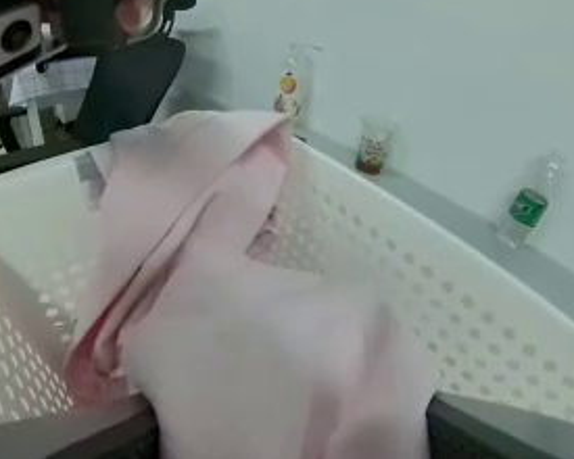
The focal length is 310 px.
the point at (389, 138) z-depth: 68.8 centimetres
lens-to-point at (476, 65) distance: 55.0 centimetres
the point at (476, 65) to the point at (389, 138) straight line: 24.8 centimetres
